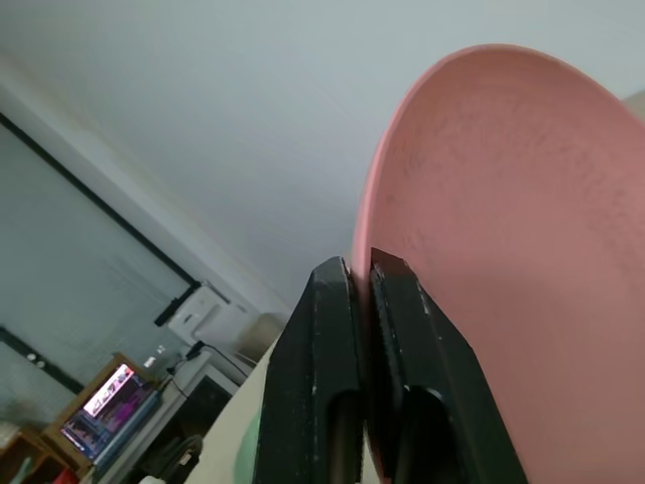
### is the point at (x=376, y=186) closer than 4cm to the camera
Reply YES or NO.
NO

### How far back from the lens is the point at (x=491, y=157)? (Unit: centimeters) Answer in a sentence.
The point at (x=491, y=157) sits 15.3cm from the camera.

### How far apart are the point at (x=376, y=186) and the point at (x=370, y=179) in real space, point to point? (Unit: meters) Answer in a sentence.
The distance from the point at (x=376, y=186) to the point at (x=370, y=179) is 0.002m.

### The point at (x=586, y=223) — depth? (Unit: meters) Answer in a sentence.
From the viewpoint of this photo, the point at (x=586, y=223) is 0.172m away.

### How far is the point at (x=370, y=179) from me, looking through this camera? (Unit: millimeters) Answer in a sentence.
The range from the camera to the point at (x=370, y=179) is 92mm.

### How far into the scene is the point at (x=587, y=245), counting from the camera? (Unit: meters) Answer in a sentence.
The distance between the lens and the point at (x=587, y=245) is 0.170m.

